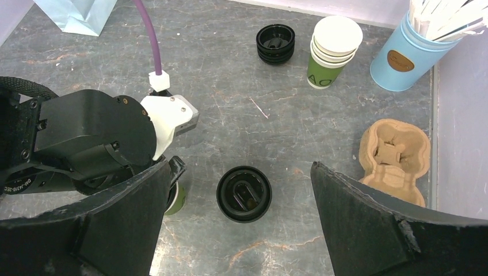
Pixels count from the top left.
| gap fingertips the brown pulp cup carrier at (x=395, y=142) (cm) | 43.5 |
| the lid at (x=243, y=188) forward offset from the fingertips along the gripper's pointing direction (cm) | 10.5 |
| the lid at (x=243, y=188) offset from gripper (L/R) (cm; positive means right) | 0.2 |
